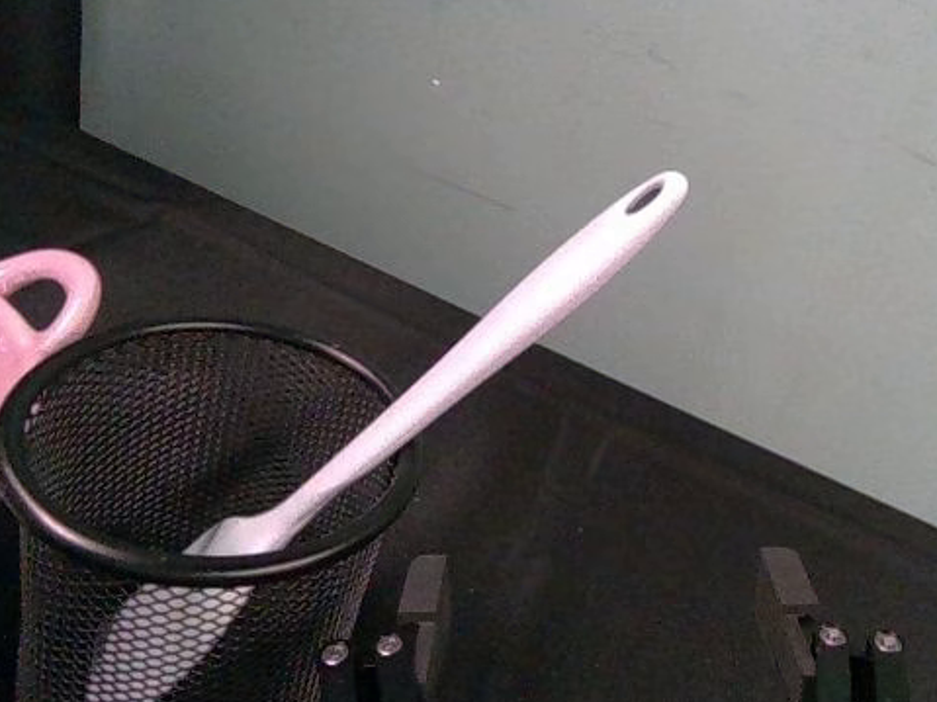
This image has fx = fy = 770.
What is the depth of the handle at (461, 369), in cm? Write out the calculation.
Real size ~ 13.3 cm
Edges: (280, 529), (683, 176)
Size in pixels = sqrt((683 - 280)**2 + (529 - 176)**2) = 536 px
Depth = focal length * real size / size in pixels = 770 * 13.3 / 536 = 19.1 cm
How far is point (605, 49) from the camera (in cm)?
67.8
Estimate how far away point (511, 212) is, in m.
0.763
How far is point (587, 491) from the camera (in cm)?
35.3
